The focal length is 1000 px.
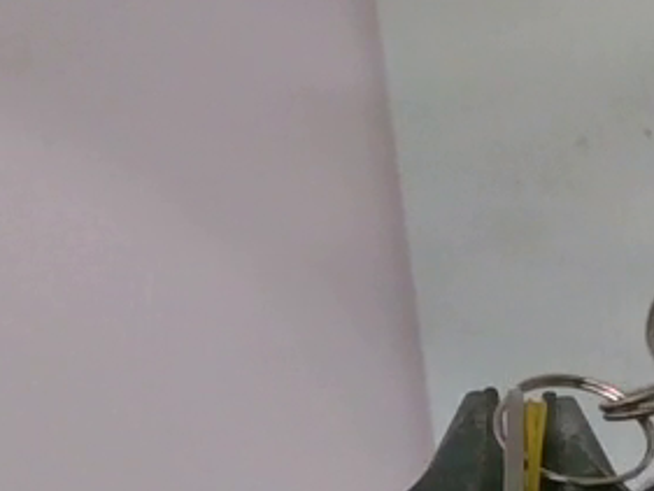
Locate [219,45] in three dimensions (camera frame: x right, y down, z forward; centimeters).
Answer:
(-6.3, -12.5, 66.2)

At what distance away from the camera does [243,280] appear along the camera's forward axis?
0.671 metres

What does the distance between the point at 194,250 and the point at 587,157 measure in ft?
0.850

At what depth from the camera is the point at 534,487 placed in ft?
0.323

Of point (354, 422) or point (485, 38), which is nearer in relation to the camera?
point (485, 38)

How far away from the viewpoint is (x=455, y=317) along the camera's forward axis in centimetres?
67.4

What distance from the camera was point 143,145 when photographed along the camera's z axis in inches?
25.29

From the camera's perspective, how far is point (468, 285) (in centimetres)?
65.3

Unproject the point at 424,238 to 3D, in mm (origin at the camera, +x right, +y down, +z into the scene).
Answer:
(69, -5, 693)

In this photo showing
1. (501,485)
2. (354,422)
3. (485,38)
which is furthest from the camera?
(354,422)

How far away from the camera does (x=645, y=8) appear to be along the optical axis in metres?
0.477

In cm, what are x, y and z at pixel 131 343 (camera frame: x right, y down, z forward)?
(-11.3, 6.0, 64.2)

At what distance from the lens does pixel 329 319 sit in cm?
69.9

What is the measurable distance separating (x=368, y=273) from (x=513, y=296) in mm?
130

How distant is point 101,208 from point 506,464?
0.548m

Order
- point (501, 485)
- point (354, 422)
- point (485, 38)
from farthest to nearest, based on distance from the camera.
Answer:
point (354, 422)
point (485, 38)
point (501, 485)

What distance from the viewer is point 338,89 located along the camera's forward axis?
69.7 cm

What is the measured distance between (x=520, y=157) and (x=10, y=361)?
12.32 inches

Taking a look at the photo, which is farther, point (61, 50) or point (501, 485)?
point (61, 50)

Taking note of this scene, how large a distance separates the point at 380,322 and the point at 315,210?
9.2 centimetres

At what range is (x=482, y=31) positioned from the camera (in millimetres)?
598

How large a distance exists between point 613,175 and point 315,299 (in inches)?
9.78
